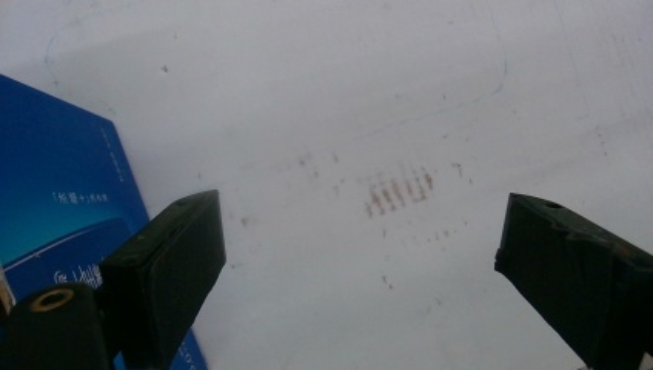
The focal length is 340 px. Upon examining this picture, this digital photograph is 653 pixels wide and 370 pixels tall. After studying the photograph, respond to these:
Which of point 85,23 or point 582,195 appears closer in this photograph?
point 85,23

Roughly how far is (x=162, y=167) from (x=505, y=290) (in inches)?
13.98

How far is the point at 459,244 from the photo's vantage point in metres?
0.333

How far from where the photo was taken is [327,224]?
318 millimetres

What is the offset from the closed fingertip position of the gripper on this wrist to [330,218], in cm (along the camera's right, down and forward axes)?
(-0.6, 2.3, 20.4)

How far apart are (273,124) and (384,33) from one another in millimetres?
140

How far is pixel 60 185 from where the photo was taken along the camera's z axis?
194 millimetres

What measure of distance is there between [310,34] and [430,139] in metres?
0.154

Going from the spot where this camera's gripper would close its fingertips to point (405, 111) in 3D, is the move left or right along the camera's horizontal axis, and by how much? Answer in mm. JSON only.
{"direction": "right", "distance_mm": 68}

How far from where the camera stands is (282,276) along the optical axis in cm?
31.3

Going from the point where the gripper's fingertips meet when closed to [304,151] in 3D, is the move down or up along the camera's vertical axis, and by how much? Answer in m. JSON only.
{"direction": "up", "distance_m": 0.039}

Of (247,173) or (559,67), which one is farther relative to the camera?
(559,67)

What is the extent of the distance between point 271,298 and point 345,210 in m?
0.107

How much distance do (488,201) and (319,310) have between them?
0.656 feet

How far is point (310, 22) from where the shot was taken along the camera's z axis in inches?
12.48

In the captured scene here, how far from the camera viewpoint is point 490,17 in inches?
13.27

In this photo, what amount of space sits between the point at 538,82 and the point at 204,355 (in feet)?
1.391

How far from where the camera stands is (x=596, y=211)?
0.350m

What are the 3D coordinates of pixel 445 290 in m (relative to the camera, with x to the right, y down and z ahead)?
(0.118, 0.104, 0.331)

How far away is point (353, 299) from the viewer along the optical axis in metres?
0.320

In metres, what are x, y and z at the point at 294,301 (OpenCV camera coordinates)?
(-0.030, 0.109, 0.314)

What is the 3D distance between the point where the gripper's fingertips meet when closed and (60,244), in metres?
0.168

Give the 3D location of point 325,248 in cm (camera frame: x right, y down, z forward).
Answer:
(-0.1, 6.0, 31.7)

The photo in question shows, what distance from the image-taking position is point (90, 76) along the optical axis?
0.968 feet

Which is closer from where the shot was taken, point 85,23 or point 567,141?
point 85,23
